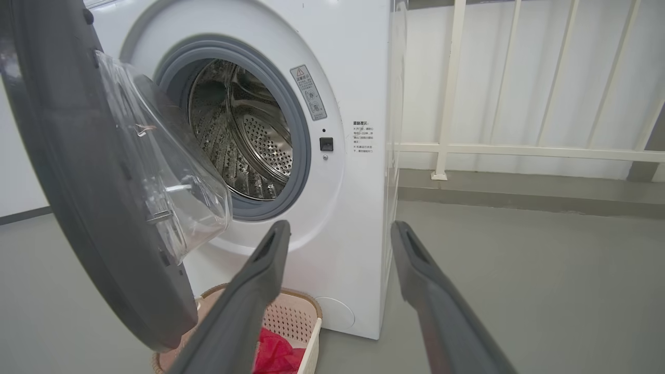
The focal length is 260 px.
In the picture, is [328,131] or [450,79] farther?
[450,79]

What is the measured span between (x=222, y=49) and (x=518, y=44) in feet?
3.606

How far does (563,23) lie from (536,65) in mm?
159

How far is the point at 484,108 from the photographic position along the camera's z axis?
1.067 meters

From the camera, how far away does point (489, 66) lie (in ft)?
3.287

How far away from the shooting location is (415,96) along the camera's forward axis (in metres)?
1.100

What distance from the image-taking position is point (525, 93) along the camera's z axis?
3.291ft

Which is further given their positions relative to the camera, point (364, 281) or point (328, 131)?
point (364, 281)

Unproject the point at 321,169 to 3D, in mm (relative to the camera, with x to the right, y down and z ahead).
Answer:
(-16, -26, 424)

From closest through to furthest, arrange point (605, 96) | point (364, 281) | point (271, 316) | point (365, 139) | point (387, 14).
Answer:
point (387, 14) < point (365, 139) < point (364, 281) < point (271, 316) < point (605, 96)

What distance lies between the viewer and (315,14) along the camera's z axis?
0.319 m

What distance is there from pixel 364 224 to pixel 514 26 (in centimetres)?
100.1

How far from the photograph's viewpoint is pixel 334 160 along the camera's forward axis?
1.345ft

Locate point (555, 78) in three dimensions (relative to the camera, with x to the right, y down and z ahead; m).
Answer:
(0.840, -0.401, 0.918)

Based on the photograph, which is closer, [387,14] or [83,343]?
[387,14]

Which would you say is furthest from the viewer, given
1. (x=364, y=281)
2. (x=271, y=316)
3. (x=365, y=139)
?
(x=271, y=316)

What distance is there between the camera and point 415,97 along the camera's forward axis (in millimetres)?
1104

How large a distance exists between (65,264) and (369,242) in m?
1.138

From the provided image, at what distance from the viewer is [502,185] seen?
1.077m

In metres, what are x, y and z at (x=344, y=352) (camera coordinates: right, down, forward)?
(0.028, 0.354, 0.532)

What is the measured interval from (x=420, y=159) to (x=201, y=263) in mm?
981

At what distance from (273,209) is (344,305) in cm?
24.1

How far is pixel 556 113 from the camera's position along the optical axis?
39.41 inches
